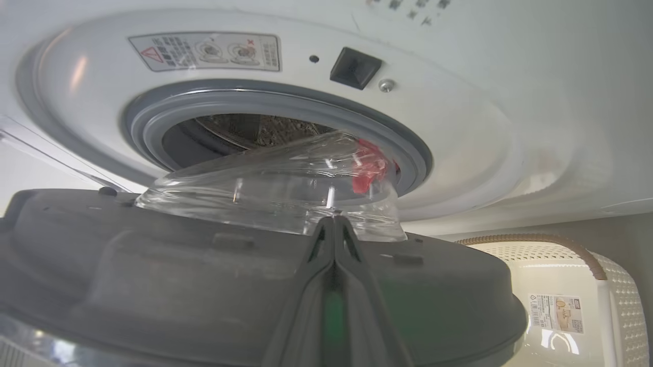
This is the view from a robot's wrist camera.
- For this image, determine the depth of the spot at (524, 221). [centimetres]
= 35.0
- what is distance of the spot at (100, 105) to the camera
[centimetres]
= 16.6
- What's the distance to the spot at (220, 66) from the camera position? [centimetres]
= 12.2
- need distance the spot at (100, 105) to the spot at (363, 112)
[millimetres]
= 180
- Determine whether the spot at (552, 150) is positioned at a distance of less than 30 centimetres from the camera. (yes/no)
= Yes.
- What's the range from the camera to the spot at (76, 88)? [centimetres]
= 14.6
